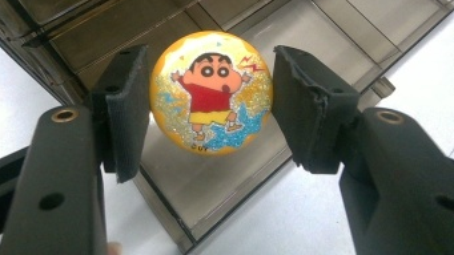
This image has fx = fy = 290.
Width across the round cartoon badge, please. Give it in mm.
=> 45
the depth at the round cartoon badge (mm)?
=> 103
